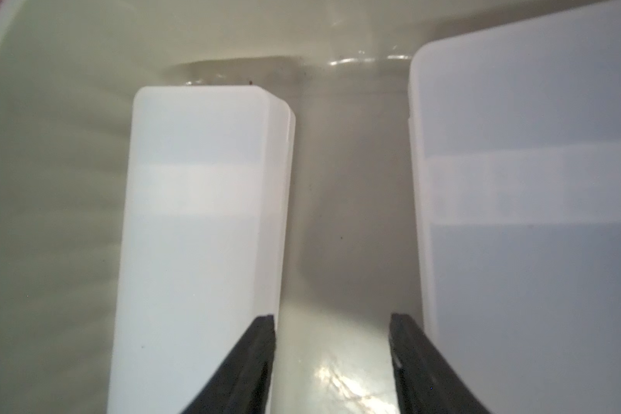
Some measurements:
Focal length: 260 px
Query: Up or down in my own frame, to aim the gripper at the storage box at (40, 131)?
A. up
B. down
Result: A
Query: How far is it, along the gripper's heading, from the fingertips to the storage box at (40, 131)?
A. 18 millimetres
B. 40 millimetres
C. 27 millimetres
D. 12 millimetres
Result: B
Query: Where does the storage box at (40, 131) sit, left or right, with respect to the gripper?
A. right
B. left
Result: B
